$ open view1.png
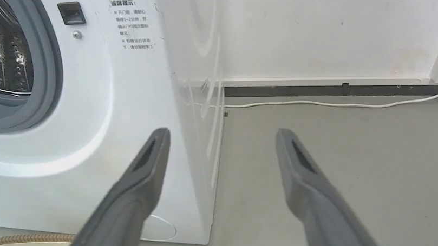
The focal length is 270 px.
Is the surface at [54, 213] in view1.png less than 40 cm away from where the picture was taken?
no
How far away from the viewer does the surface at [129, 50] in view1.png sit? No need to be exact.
26 cm
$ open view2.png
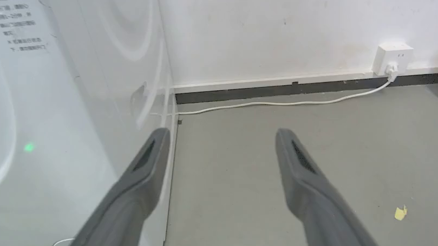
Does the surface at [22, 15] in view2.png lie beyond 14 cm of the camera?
yes
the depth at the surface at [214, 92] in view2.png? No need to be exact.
87 cm
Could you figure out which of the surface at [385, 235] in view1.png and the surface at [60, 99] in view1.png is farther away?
the surface at [385, 235] in view1.png
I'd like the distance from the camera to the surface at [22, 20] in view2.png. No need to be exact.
20 cm
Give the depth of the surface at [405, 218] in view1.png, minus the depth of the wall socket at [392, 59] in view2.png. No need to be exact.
-24 cm
